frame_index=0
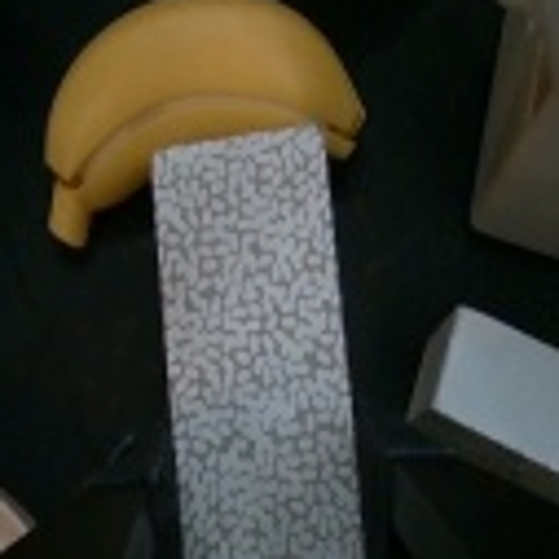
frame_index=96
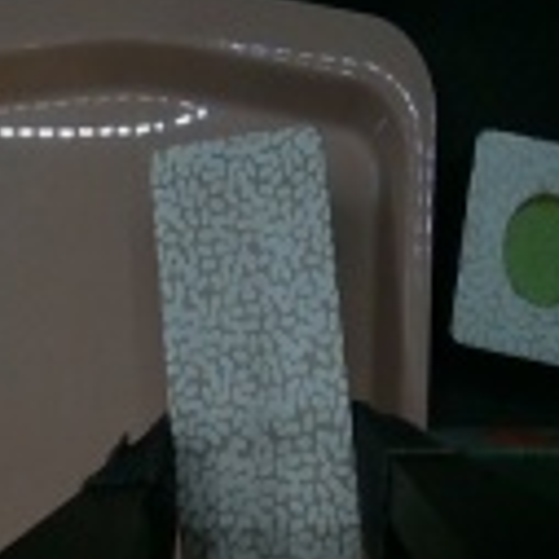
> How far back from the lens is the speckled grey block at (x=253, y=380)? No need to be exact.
13 cm
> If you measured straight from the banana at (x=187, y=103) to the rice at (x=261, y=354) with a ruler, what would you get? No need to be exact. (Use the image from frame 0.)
8 cm
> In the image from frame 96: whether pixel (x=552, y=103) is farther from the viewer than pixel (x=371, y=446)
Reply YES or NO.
YES
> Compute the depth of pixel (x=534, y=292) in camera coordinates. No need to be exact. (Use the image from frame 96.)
17 cm
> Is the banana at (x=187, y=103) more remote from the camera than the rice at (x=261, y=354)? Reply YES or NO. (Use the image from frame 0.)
YES
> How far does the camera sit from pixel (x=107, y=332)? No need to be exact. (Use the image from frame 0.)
20 cm
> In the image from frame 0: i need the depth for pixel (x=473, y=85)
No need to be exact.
23 cm
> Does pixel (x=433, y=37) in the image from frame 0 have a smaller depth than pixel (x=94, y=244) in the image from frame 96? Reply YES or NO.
NO
